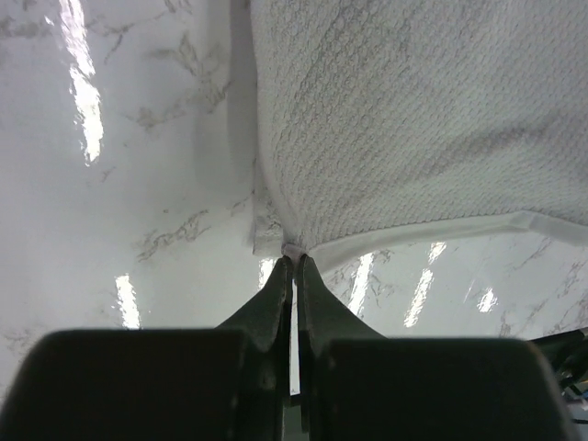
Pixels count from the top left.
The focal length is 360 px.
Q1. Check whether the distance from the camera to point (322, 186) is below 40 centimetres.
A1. yes

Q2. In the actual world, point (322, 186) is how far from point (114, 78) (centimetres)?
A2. roughly 9.5 centimetres

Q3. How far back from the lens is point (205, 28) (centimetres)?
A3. roughly 12.8 centimetres

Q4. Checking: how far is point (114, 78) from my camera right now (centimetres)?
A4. roughly 12.7 centimetres

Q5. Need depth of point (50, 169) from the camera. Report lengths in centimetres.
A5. roughly 13.6 centimetres

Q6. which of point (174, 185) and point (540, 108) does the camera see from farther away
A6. point (540, 108)

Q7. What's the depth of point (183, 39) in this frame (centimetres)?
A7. roughly 12.7 centimetres

